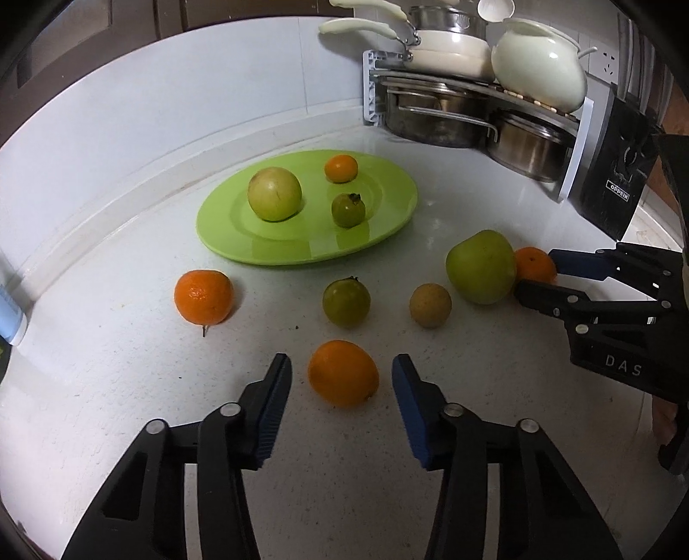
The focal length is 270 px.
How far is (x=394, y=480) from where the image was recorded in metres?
0.103

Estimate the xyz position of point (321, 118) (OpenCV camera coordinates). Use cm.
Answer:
(-3.7, -31.7, 40.8)

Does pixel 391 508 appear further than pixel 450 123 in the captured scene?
No

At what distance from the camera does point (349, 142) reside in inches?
15.44

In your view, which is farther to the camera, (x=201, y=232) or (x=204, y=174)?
(x=204, y=174)

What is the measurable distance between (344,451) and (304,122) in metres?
0.475

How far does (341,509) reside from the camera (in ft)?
0.309

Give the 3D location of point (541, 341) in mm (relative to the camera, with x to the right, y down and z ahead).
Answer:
(140, 35, 144)

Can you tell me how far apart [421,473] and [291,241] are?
7.21 inches

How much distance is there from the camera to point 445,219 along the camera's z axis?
236mm

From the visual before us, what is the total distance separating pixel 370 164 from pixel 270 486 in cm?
31.6

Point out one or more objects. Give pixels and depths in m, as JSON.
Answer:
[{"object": "white counter", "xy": [129, 409], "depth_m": 0.123}, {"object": "green plate", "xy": [388, 216], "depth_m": 0.214}, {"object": "loose orange", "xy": [343, 373], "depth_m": 0.117}, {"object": "brown fruit", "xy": [429, 305], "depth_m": 0.147}, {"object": "small green fruit", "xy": [348, 210], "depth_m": 0.204}, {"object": "large green apple", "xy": [274, 194], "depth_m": 0.207}]

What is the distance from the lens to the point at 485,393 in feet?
0.418

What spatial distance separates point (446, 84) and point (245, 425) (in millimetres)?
466

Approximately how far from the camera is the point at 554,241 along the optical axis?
21.5cm

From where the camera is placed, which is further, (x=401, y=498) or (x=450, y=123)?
(x=450, y=123)

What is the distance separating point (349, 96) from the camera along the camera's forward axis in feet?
1.389

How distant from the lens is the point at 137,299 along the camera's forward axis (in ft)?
0.619
